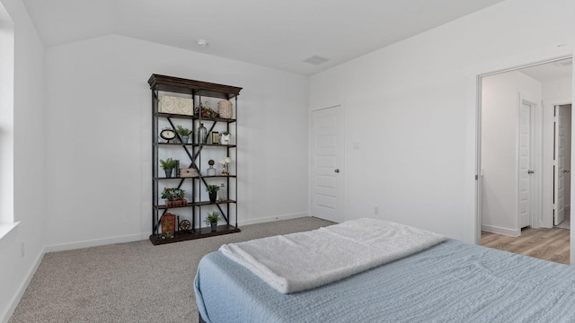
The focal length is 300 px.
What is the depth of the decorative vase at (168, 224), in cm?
394.7
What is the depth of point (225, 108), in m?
4.434
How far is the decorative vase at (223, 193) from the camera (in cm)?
467.6
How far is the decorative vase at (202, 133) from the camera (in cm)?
422.3
